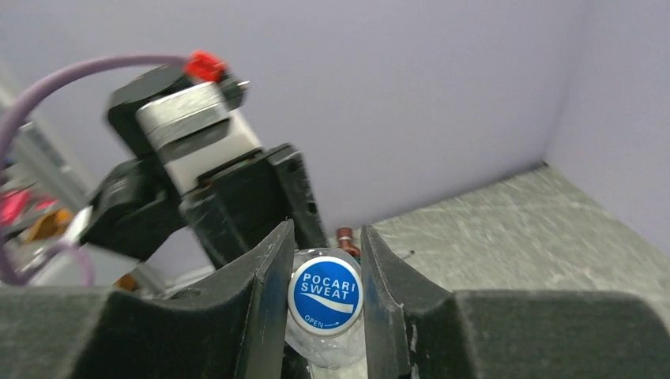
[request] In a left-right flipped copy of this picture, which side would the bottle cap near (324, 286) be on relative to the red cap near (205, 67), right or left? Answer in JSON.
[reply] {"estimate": "left"}
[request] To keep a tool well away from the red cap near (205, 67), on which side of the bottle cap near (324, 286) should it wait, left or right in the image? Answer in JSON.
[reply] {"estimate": "right"}
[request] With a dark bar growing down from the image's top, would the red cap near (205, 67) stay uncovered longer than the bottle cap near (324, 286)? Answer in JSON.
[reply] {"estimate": "no"}
